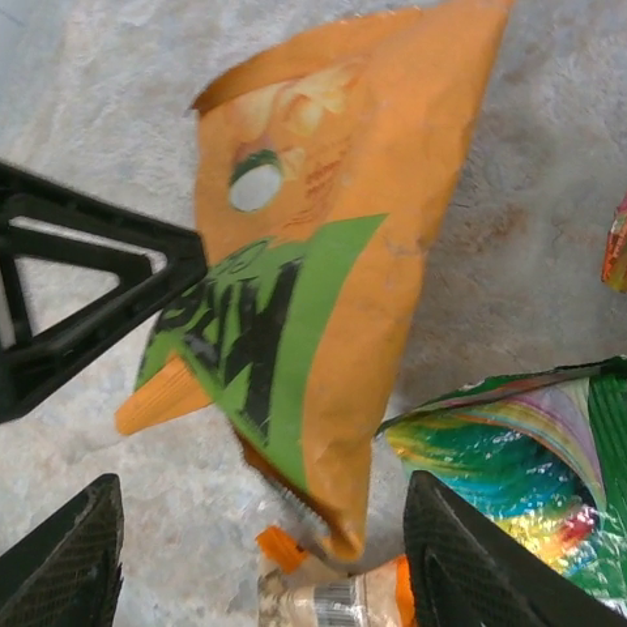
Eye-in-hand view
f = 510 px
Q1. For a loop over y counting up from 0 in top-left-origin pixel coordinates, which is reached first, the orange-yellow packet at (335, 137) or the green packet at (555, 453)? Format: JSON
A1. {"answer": "the orange-yellow packet"}

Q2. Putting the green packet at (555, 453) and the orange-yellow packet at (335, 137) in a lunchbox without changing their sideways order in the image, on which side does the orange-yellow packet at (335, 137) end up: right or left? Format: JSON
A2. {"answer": "left"}

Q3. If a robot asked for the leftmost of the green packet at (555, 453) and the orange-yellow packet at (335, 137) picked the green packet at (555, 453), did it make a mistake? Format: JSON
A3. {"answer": "yes"}

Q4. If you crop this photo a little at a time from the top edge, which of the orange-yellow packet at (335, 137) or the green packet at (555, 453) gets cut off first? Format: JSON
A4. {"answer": "the orange-yellow packet"}

